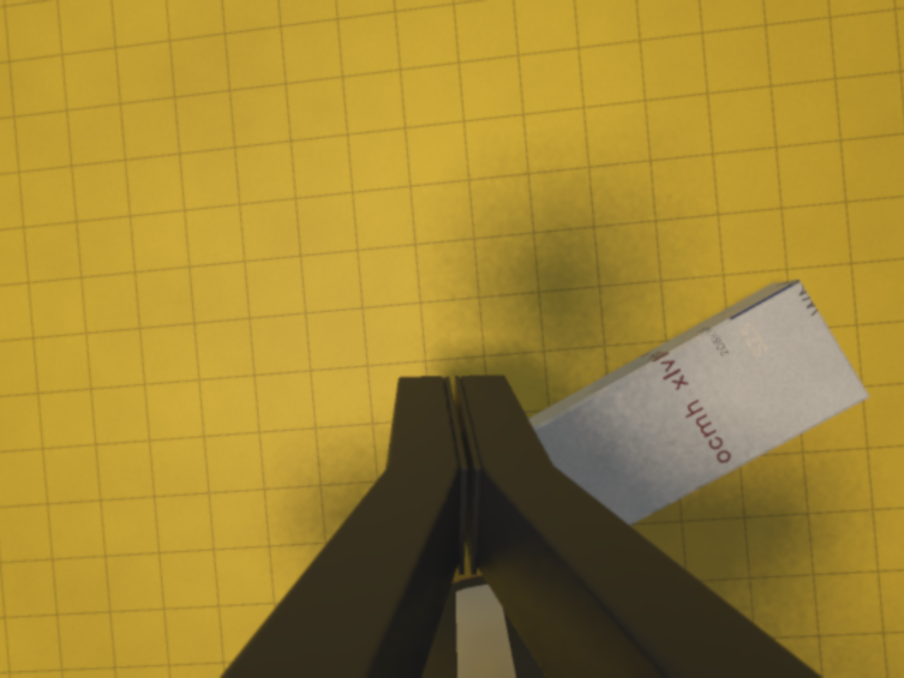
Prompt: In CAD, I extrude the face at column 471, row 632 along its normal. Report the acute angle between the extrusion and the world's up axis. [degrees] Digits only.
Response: 90

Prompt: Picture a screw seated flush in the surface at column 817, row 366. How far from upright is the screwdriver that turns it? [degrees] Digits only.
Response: 0

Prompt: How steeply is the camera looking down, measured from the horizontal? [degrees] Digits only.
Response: 90

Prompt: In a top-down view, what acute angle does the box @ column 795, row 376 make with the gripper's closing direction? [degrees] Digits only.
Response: 29

